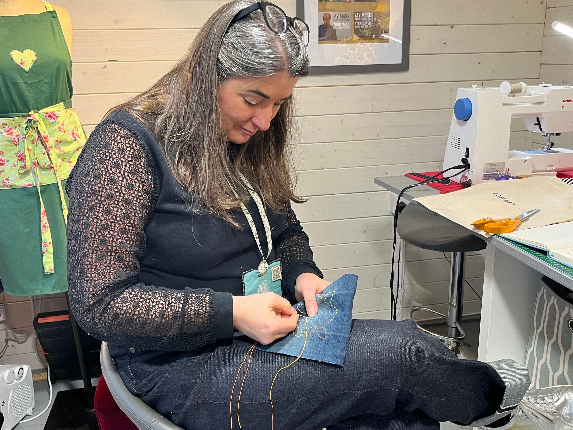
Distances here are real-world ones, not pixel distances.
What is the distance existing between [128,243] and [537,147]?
238 centimetres

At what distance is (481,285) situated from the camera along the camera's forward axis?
113 inches

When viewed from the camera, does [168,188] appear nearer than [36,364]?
Yes

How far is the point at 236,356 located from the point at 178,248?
25 cm

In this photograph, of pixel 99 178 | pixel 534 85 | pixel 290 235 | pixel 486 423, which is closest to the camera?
pixel 99 178

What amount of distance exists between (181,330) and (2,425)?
1395 millimetres

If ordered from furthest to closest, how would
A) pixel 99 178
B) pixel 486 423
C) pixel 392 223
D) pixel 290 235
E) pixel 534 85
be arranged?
pixel 392 223 → pixel 534 85 → pixel 290 235 → pixel 486 423 → pixel 99 178

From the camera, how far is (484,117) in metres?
1.90

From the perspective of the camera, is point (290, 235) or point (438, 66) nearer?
point (290, 235)

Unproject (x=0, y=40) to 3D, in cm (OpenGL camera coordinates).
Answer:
(-91, 56, -177)

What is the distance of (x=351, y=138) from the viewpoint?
2548 mm

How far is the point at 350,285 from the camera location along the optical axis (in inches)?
44.6

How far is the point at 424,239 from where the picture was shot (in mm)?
1920

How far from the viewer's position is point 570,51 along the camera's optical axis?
2.46m

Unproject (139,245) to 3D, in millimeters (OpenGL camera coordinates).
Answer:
(-280, -59, -1056)

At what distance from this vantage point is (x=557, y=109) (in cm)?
197

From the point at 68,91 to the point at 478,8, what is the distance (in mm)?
1807

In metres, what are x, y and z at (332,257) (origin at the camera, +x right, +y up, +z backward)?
(0.22, -0.21, -2.68)

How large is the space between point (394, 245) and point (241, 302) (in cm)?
155

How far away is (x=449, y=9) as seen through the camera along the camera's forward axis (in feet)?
8.16

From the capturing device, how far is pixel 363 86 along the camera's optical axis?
250 cm

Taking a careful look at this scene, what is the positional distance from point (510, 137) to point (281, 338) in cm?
191
